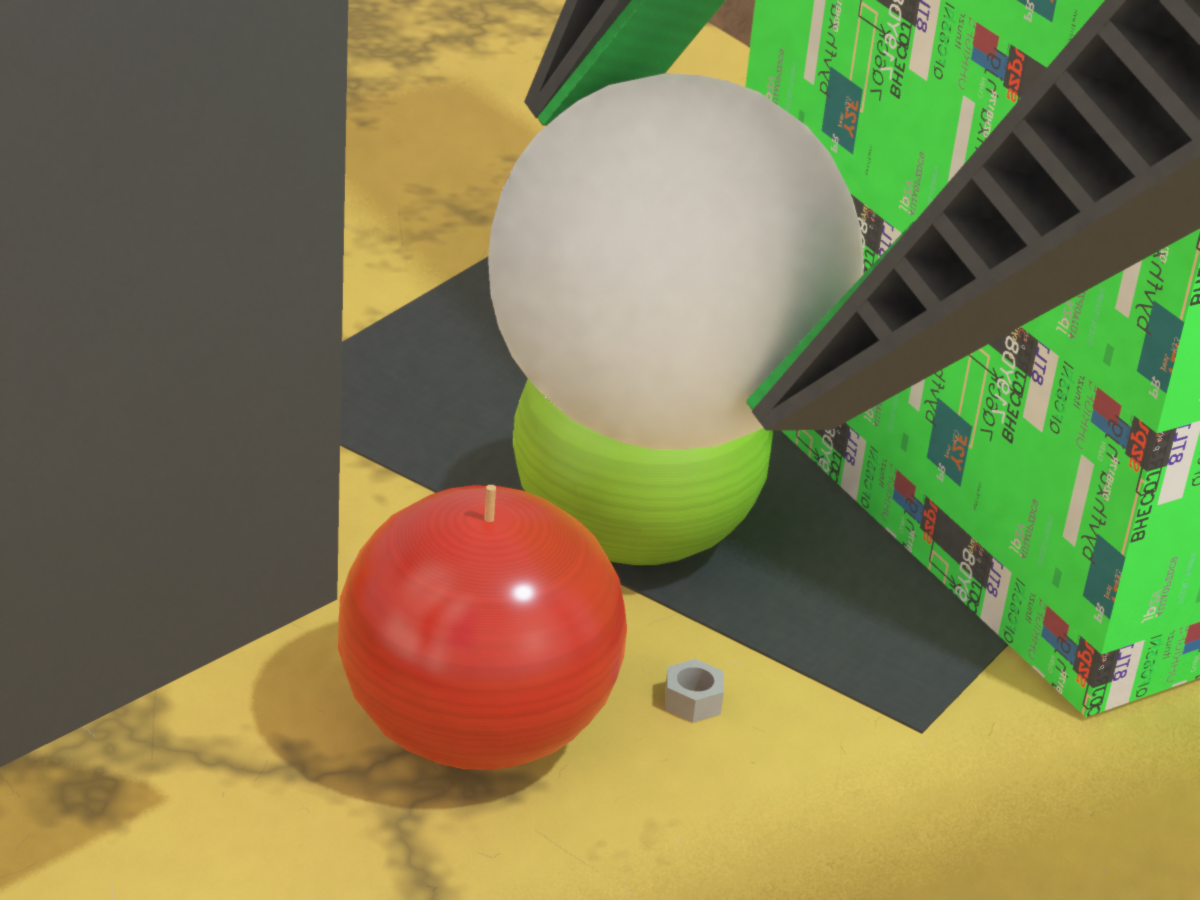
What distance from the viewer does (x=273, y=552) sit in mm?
549

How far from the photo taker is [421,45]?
1.030 metres

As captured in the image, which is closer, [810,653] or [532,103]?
[532,103]

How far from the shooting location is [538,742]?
61.8 cm

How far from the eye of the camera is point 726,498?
2.280ft

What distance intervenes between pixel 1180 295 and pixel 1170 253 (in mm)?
11

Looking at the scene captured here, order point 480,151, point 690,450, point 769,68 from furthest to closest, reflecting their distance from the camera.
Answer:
point 480,151 > point 769,68 > point 690,450

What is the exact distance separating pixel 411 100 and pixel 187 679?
383 mm

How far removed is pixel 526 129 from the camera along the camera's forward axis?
971mm

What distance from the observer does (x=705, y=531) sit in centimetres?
69.9

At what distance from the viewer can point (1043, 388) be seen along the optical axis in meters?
0.664

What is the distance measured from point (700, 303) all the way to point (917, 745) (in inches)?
14.64

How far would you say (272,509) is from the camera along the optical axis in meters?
0.542

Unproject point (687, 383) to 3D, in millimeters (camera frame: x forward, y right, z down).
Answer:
(325, 12, -9)

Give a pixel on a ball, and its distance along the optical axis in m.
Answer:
[668,256], 0.318 m

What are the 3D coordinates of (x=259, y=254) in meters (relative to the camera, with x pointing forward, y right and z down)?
(0.502, -0.072, -0.042)

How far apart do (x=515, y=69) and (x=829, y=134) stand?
0.314 metres

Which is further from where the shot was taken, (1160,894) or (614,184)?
(1160,894)
